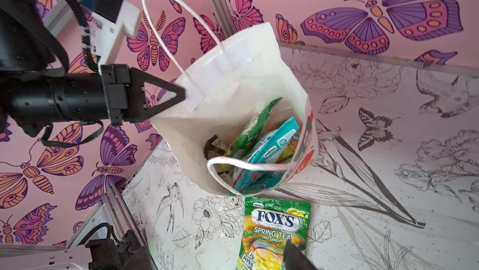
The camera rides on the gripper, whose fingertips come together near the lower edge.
Along the gripper's pointing direction, the small dark wrapper at [214, 144] lies ahead of the fingertips by 31.1 cm.
Of the two candidates, the teal packet at [275, 146] and the green packet at [253, 126], the one nearest the TCP is the teal packet.
The left-right offset of the small dark wrapper at [214, 144] with respect to the end effector is 0.1 cm right.
